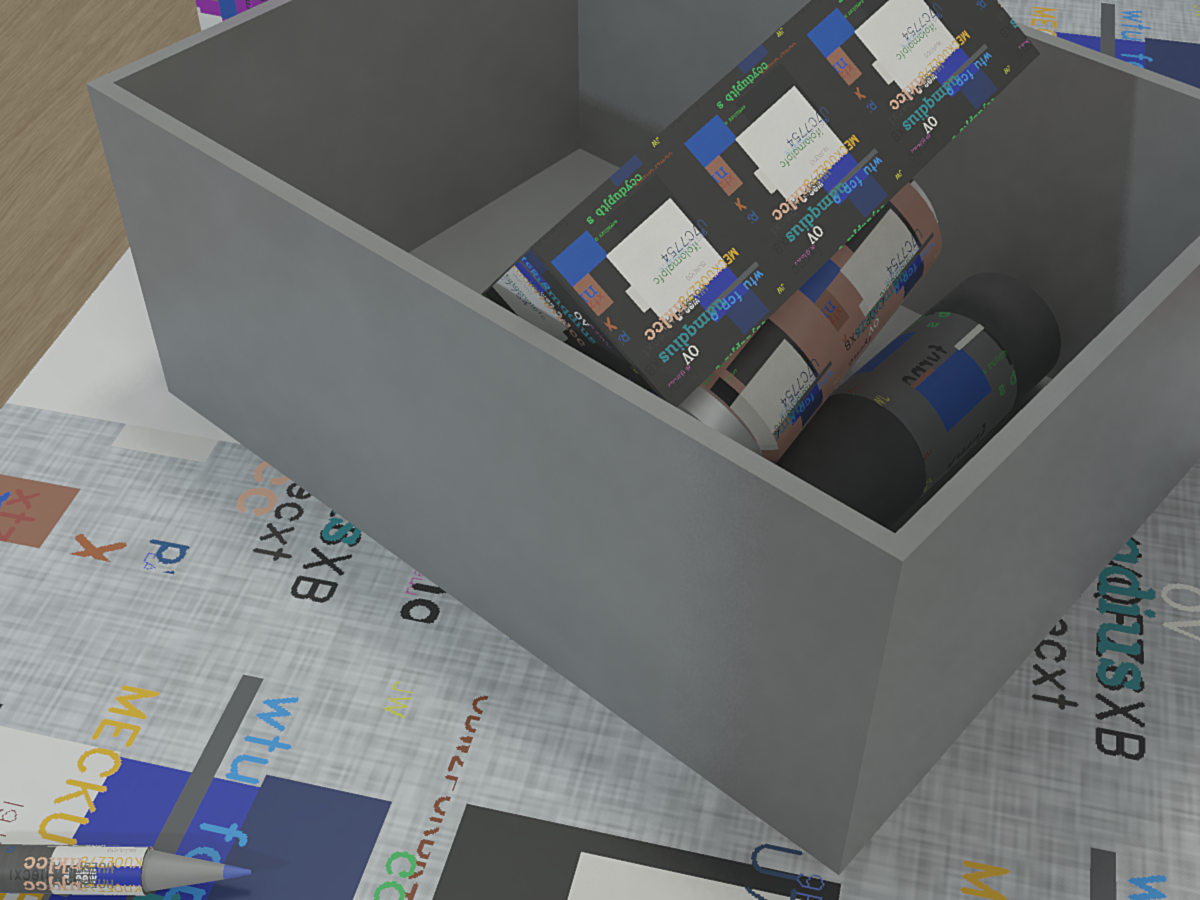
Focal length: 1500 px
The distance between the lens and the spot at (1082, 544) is 0.599 m.
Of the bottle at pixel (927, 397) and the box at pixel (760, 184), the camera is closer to the box.
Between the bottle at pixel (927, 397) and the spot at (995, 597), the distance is 0.136 m.
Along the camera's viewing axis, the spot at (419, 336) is 0.547 m out.
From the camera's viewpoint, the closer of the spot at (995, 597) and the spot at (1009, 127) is the spot at (995, 597).
